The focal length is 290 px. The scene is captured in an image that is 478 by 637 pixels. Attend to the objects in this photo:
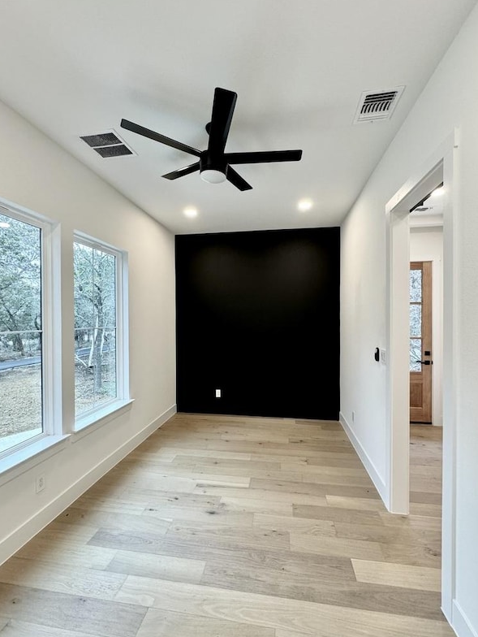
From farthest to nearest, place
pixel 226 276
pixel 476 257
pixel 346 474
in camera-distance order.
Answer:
pixel 226 276
pixel 346 474
pixel 476 257

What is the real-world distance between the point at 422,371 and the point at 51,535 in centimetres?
444

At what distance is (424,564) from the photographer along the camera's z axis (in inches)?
67.0

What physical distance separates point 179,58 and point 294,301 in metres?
3.24

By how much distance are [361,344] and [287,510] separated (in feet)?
5.72

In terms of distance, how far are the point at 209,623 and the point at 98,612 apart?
56 centimetres

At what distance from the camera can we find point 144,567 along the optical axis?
168 centimetres

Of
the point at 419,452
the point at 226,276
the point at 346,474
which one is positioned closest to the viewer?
the point at 346,474

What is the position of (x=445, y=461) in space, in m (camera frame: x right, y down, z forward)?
(1.02, 0.70, 1.43)

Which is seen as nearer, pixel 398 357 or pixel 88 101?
pixel 88 101

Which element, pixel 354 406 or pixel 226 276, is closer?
pixel 354 406

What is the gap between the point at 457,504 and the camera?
1.33 meters

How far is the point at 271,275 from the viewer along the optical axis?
4385 millimetres

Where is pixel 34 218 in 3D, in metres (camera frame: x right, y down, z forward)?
(-1.48, -0.72, 2.12)

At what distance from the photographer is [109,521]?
6.80ft

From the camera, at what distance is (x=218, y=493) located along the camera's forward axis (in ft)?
7.90

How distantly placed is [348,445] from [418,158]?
9.55 ft

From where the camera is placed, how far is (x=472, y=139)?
4.09 feet

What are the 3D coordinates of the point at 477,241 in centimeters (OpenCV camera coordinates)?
(99, -32, 122)

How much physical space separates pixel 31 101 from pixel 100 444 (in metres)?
2.64

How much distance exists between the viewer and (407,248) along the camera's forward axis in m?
2.17

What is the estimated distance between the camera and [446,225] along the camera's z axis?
4.68ft

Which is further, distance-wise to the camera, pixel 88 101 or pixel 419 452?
pixel 419 452
